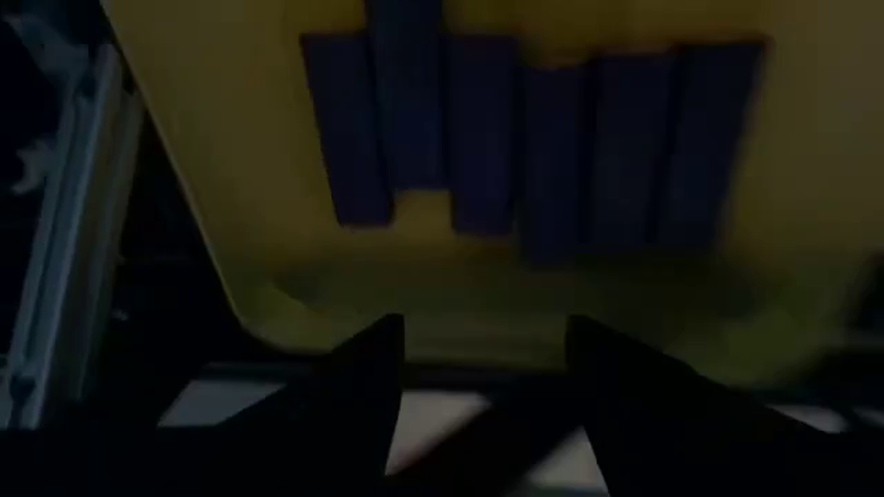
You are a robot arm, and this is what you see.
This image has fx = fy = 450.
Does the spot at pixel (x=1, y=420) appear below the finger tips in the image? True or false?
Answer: True.
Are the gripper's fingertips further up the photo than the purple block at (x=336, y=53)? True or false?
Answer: False.
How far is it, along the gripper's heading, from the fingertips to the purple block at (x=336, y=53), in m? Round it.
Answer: 0.03 m.
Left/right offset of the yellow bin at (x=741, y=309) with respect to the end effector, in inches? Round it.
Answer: Right by 3 in.
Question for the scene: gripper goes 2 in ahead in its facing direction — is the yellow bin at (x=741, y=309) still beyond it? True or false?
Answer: False.
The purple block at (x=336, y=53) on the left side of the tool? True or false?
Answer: True.
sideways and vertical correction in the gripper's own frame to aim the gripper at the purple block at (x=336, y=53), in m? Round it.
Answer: Left by 0.04 m / up by 0.06 m.
